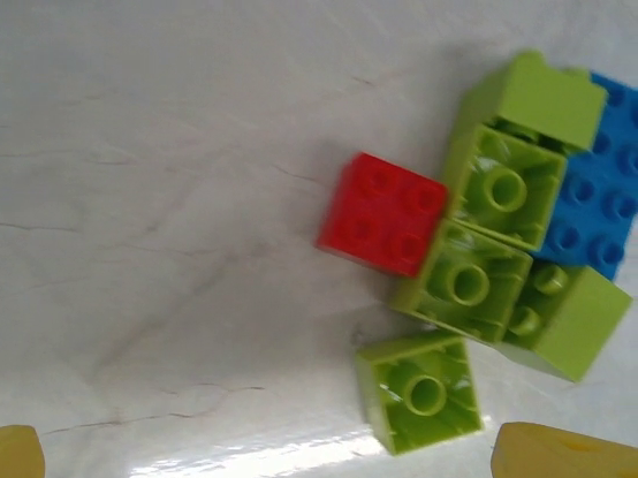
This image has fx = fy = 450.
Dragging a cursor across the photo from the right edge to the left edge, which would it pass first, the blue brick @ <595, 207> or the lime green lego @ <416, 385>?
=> the blue brick
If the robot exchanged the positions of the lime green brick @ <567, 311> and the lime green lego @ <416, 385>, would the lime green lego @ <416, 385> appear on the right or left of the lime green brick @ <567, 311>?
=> right
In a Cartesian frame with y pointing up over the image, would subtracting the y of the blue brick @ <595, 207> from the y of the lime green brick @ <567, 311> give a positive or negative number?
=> negative
